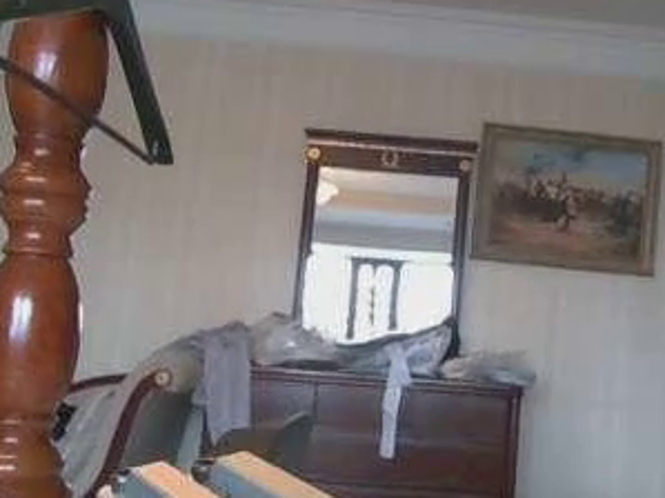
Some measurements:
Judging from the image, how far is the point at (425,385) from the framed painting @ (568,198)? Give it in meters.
In the real scene, the point at (425,385) and the framed painting @ (568,198) are separated by 1.138 m, point to point.
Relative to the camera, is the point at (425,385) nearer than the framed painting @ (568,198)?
Yes.
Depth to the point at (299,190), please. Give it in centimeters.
From the viewpoint of this photo, the point at (299,190) is 391.0 cm away.
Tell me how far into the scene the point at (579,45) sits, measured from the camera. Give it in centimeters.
Along the camera's viewing axis, the point at (579,45) is 388.6 cm out.
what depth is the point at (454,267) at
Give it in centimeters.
The depth of the point at (454,267) is 377.6 cm.
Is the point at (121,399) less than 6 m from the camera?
Yes.
